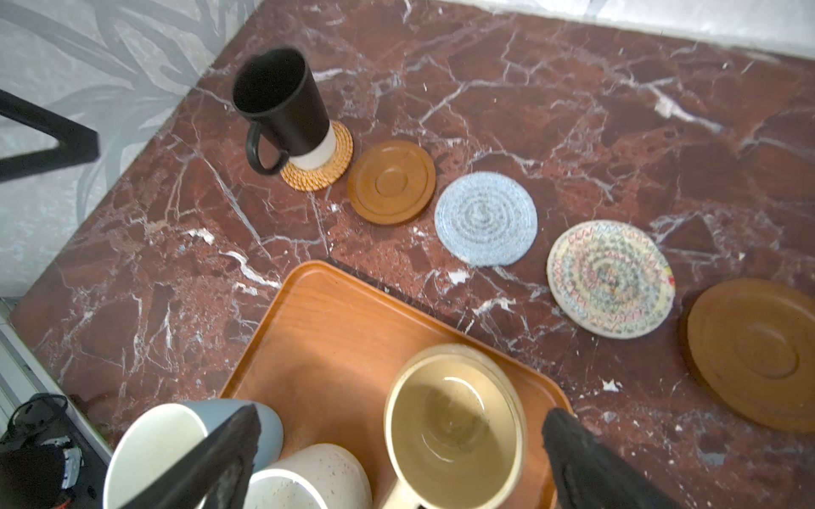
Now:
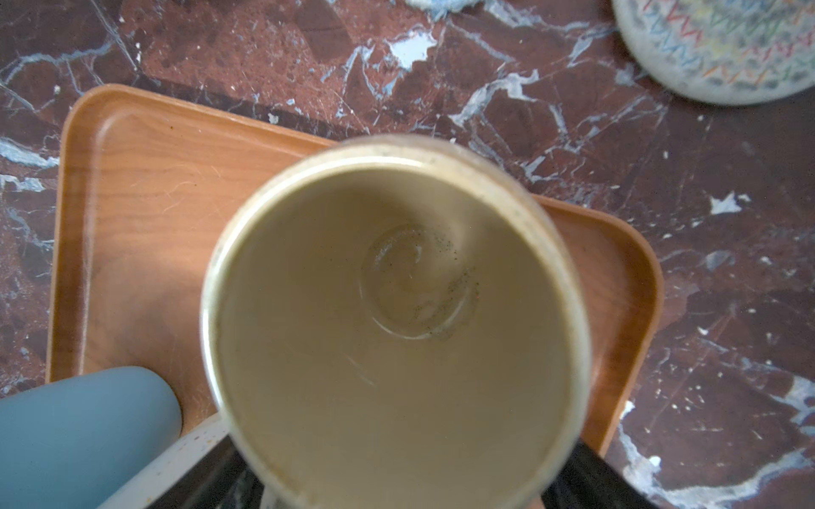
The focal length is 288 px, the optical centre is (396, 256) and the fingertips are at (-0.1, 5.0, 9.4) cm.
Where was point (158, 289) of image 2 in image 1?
[298, 362]
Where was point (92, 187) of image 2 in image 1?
[285, 300]
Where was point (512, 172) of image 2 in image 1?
[501, 343]
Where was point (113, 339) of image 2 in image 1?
[259, 386]
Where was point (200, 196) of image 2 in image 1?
[339, 317]
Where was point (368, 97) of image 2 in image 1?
[434, 292]
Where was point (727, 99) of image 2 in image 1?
[601, 333]
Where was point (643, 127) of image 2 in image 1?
[566, 337]
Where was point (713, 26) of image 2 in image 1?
[591, 300]
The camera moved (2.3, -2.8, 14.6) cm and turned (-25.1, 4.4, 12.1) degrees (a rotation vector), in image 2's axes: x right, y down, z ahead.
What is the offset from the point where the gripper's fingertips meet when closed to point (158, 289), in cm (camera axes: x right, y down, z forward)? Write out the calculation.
Match in image 1: (298, 362)
Lens distortion: small
Corrected for the turn = (298, 362) rotated by (25.1, -4.4, -12.1) degrees = (291, 253)
Disparity in x = 291 − 158 = 133 px
Pixels from centre = 291 − 396 = -105 px
Depth = (focal length × move right − pixels from centre × move ahead) ÷ disparity = (288 × 2.3 − (-105) × 14.6) ÷ 133 = (662.4 − (-1533)) ÷ 133 = 2195.4 ÷ 133 = 16.5 cm
Right of the camera = (x − centre x) × depth ÷ focal length = (158 − 396) × 16.5 ÷ 288 = -13.6 cm
Down from the camera = (y − centre y) × depth ÷ focal length = (289 − 256) × 16.5 ÷ 288 = 1.9 cm
From the fingertips = (right, down, depth) − fingertips = (-13.6, 1.9, 16.5) − (-0.1, 5.0, 9.4) = (-13.5, -3.1, 7.1) cm
Between the fingers? no
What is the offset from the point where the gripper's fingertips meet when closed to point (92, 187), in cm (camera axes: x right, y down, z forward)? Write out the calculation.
Match in image 1: (285, 300)
Lens distortion: small
Corrected for the turn = (285, 300) rotated by (25.1, -4.4, -12.1) degrees = (256, 198)
Disparity in x = 256 − 92 = 164 px
Pixels from centre = 256 − 396 = -140 px
Depth = (focal length × move right − pixels from centre × move ahead) ÷ disparity = (288 × 2.3 − (-140) × 14.6) ÷ 164 = (662.4 − (-2044)) ÷ 164 = 2706.4 ÷ 164 = 16.5 cm
Right of the camera ≈ -17.5 cm
Down from the camera ≈ -3.7 cm
From the fingertips = (right, down, depth) − fingertips = (-17.5, -3.7, 16.5) − (-0.1, 5.0, 9.4) = (-17.4, -8.7, 7.1) cm
Between the fingers? no
